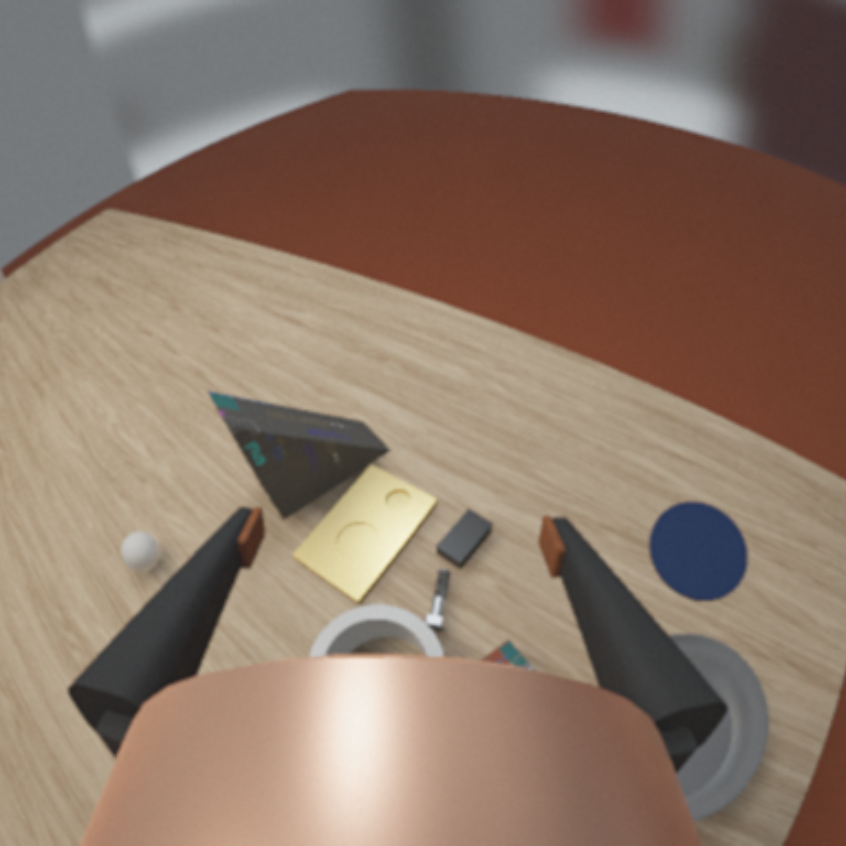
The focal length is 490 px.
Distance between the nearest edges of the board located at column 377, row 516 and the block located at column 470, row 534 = 0.027 m
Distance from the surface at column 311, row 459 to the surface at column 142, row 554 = 0.192 m
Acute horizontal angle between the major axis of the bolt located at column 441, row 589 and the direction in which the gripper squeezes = 80 deg
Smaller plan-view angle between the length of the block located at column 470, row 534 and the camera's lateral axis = 50 deg
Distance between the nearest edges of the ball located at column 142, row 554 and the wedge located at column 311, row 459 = 0.122 m
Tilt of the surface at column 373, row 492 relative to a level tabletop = 1 deg
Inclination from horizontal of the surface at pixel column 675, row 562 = 0 deg
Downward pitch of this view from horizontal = 49 deg
